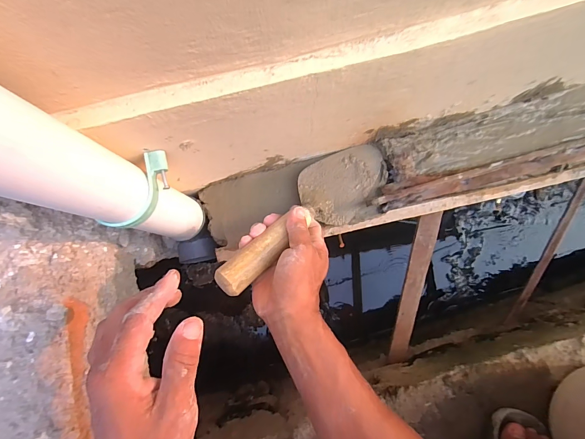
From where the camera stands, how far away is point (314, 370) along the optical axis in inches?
11.63

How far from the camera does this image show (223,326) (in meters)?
0.832

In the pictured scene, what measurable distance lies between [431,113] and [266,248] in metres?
0.262

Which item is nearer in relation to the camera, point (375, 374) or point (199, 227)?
point (199, 227)

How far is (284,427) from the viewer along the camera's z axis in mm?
490

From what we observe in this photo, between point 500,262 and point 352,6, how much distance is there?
83.4 cm

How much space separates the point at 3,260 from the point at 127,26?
0.872 feet

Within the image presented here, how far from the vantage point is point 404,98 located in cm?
33.5

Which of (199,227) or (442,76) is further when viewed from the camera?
(199,227)

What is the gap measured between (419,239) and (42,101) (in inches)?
18.75

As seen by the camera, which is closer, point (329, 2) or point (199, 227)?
point (329, 2)

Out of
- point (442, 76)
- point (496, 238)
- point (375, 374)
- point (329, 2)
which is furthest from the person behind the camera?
point (496, 238)

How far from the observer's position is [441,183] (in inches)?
16.47

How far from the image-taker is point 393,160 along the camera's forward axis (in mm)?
439

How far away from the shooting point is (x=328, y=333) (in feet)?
1.012

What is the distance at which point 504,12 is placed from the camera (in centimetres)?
25.9

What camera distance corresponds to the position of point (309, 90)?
0.279m

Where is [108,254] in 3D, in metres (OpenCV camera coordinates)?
(-0.224, 0.042, 0.406)

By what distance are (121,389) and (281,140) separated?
27.3 centimetres

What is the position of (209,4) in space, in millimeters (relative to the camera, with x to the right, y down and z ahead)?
(-48, -126, 193)

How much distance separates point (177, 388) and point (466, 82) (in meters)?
0.386

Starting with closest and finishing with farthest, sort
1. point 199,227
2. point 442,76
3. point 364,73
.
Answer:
point 364,73 < point 442,76 < point 199,227

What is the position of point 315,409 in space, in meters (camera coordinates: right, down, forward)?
(0.021, 0.170, 0.293)
